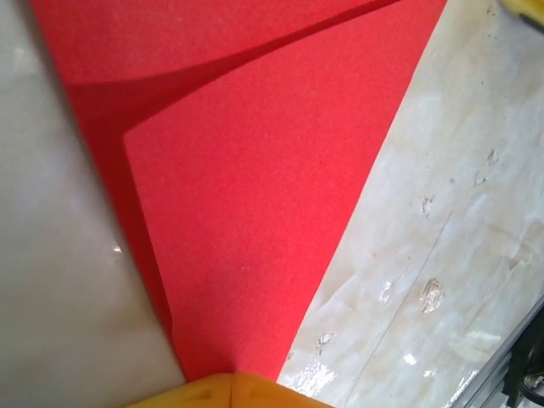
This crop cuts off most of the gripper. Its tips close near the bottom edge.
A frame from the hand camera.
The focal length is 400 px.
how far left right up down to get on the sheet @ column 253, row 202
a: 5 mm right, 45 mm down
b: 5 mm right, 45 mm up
b

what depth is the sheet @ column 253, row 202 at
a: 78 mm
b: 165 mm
a

